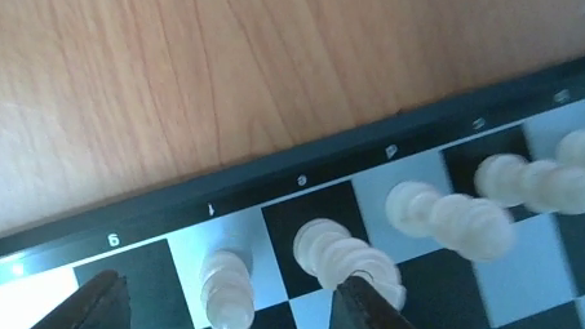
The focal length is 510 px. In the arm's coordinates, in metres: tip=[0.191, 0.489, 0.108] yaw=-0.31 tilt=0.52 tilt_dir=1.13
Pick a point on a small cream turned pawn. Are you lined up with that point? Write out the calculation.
Small cream turned pawn: pixel (227, 305)
Spot straight below the gripper: (221, 241)
Error right in the picture ≈ 0.000 m
Error up in the picture ≈ -0.009 m
Picture right, in the arm's axes = (cos(yaw), sin(yaw)) = (cos(-0.31), sin(-0.31)) = (0.952, -0.305)
Picture up, in the arm's axes = (-sin(yaw), cos(yaw)) = (0.305, 0.952)
Move = error right × picture right + error up × picture up = 0.000 × (0.952, -0.305) + (-0.009) × (0.305, 0.952) = (-0.003, -0.009) m
Goal = tip + move = (0.191, 0.489) + (-0.003, -0.009) = (0.188, 0.480) m
Distance to move = √((-0.003)² + (-0.009)²) = 0.009 m
Lined up (within 0.02 m)? 0.009 < 0.02, so yes
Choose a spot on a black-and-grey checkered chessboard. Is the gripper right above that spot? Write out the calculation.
Black-and-grey checkered chessboard: pixel (541, 324)
Spot straight below the gripper: (221, 241)
Error right in the picture ≈ 0.109 m
Error up in the picture ≈ -0.029 m
Picture right, in the arm's axes = (cos(yaw), sin(yaw)) = (cos(-0.31), sin(-0.31)) = (0.952, -0.305)
Picture up, in the arm's axes = (-sin(yaw), cos(yaw)) = (0.305, 0.952)
Move = error right × picture right + error up × picture up = 0.109 × (0.952, -0.305) + (-0.029) × (0.305, 0.952) = (0.095, -0.061) m
Goal = tip + move = (0.191, 0.489) + (0.095, -0.061) = (0.286, 0.428) m
Distance to move = √(0.095² + (-0.061)²) = 0.113 m
Lined up (within 0.02 m)? 0.113 ≥ 0.02, so no
